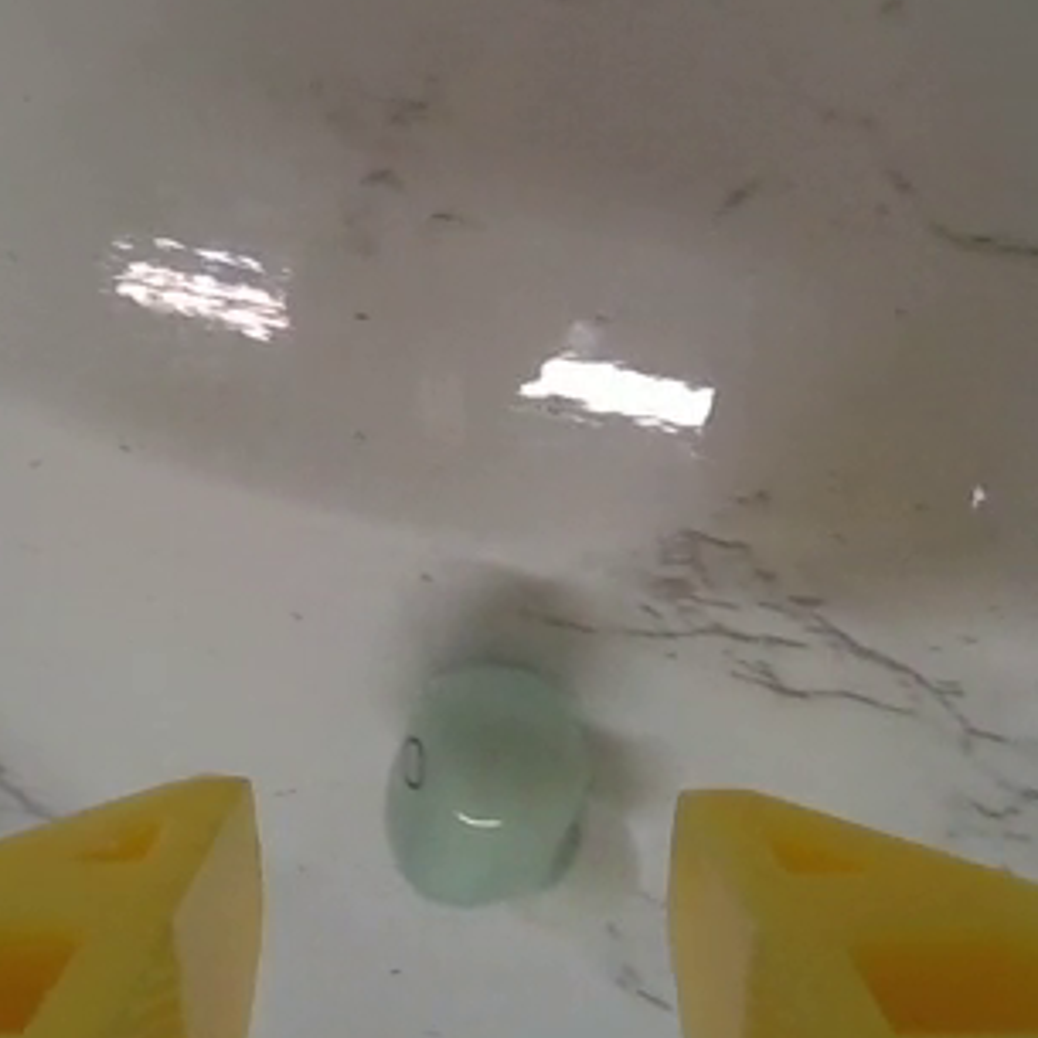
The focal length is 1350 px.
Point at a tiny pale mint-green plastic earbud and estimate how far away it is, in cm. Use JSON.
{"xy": [484, 798], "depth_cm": 10.8}
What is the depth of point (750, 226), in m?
0.090
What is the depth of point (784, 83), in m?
0.085
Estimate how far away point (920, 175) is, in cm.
8.6
